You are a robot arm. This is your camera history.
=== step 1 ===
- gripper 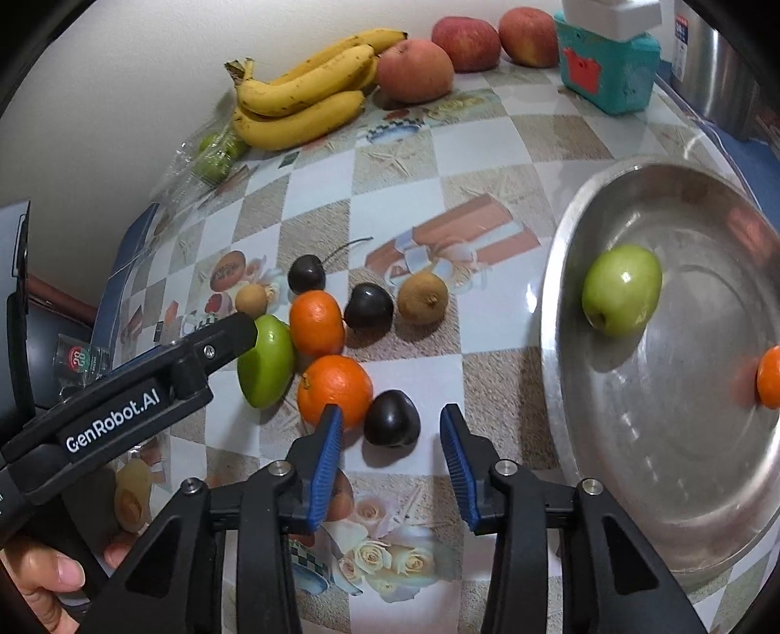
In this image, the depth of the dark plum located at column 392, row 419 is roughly 13 cm.
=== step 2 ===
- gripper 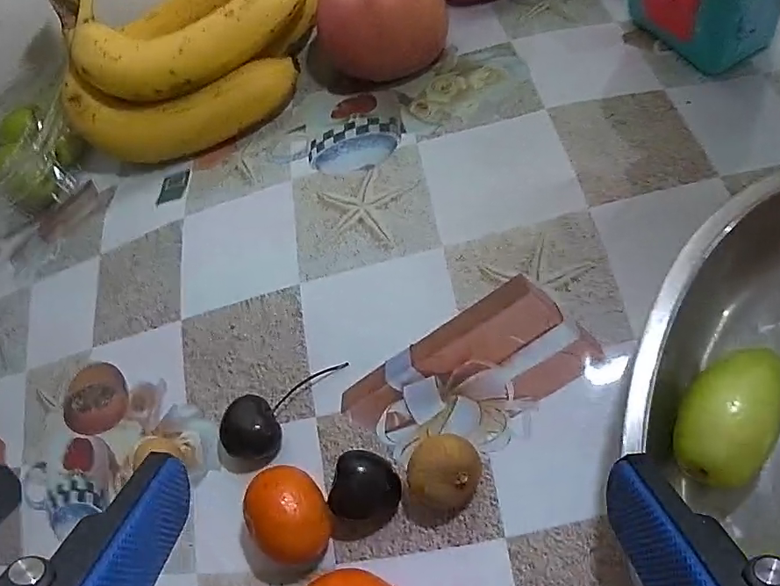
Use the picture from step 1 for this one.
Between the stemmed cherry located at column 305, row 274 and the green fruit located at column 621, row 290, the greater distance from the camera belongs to the stemmed cherry.
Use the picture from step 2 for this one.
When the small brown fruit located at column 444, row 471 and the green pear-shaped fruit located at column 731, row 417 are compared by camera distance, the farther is the small brown fruit.
